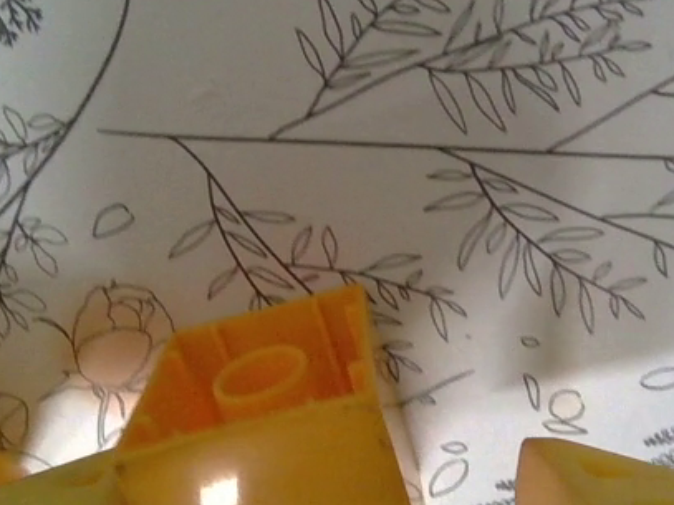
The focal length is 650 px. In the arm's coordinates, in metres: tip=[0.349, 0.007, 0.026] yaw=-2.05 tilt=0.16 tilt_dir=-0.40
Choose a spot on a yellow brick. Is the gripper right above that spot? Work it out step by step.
Yellow brick: at (274, 459)
Where the gripper would land: (342, 472)
Error right in the picture ~ -0.008 m
Error up in the picture ~ 0.013 m
Picture right, in the arm's axes = (cos(yaw), sin(yaw)) = (cos(-2.05), sin(-2.05)) = (-0.461, -0.887)
Picture up, in the arm's axes = (-sin(yaw), cos(yaw)) = (0.887, -0.461)
Move = error right * picture right + error up * picture up = -0.008 * (-0.461, -0.887) + 0.013 * (0.887, -0.461) = (0.015, 0.001) m
New position = tip + move = (0.349, 0.007) + (0.015, 0.001) = (0.364, 0.008) m
Length of the move = sqrt(0.015**2 + 0.001**2) = 0.015 m
Lined up (within 0.02 m)? 0.015 < 0.02, so yes
